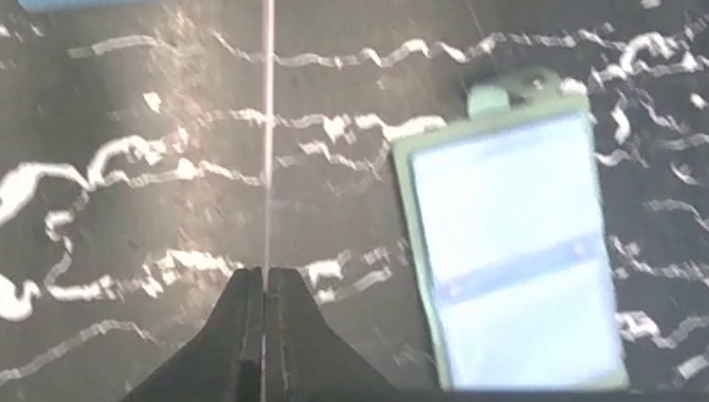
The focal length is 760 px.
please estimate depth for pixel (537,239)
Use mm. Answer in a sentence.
Pixel (537,239) sits about 384 mm away.
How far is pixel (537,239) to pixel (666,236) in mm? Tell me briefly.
About 83 mm apart.
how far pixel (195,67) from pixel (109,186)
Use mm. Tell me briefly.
Roughly 62 mm in a straight line.
